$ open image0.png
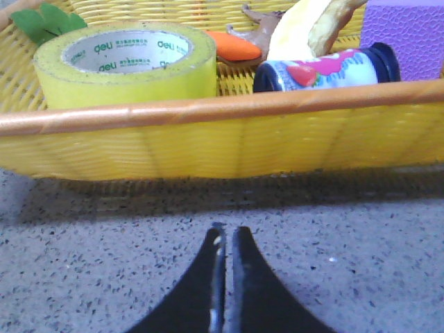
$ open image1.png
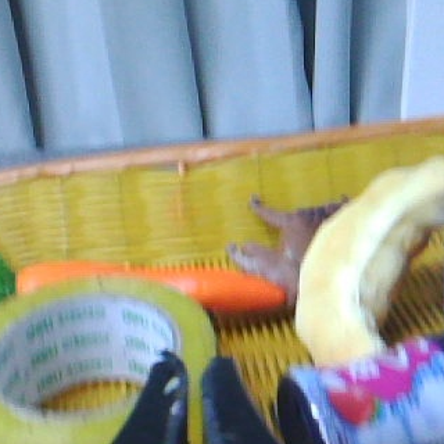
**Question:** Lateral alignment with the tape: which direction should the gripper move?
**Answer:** Left.

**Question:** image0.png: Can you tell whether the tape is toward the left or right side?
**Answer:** Left.

